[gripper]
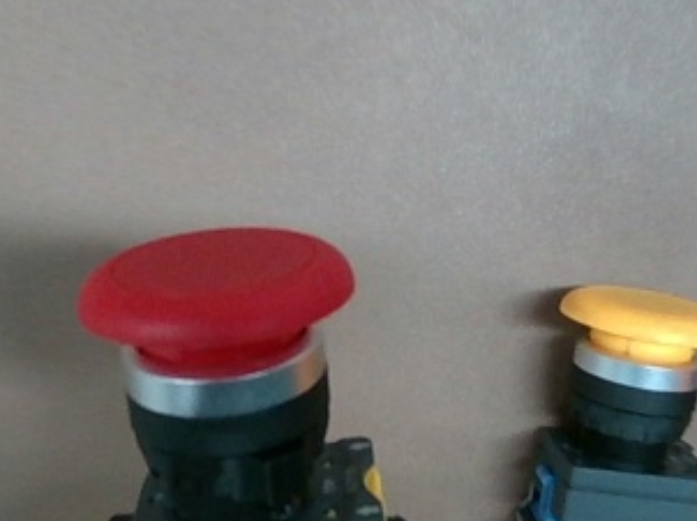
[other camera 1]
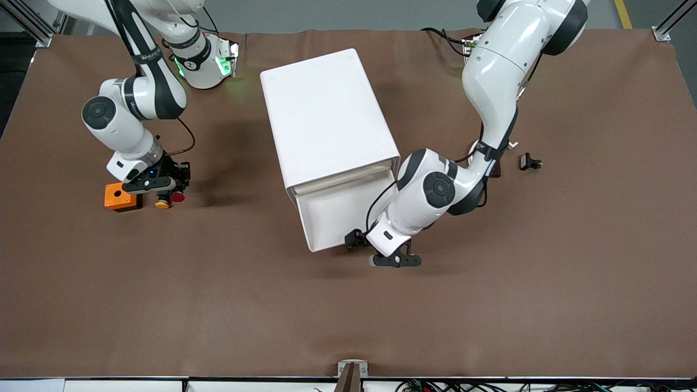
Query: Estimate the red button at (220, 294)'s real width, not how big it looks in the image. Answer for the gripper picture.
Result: Approximately 3.8 cm
